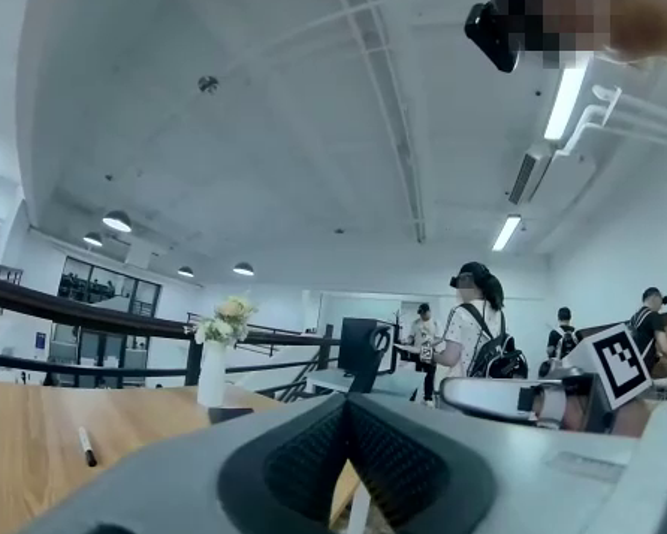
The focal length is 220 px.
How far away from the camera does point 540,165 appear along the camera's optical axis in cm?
167.4

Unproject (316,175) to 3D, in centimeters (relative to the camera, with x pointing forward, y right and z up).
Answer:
(366.4, -29.2, 152.7)

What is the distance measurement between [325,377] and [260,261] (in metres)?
5.094

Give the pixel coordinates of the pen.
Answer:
[85, 447]

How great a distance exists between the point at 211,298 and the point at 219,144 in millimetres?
4696

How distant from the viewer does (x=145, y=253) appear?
5155mm

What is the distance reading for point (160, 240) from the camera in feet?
18.153

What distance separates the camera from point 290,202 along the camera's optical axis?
442.0cm

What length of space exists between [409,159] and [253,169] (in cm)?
249.3

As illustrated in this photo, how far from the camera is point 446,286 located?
15.884 feet

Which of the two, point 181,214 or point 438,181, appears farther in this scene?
point 181,214

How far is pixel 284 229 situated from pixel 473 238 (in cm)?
436.0

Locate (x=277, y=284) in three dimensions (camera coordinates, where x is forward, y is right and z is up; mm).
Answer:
(6010, -1518, -475)

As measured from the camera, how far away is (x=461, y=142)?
2457 mm

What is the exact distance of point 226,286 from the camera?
6.335m

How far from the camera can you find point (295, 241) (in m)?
5.815

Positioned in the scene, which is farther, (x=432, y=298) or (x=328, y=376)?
(x=432, y=298)

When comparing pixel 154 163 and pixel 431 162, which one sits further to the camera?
pixel 154 163
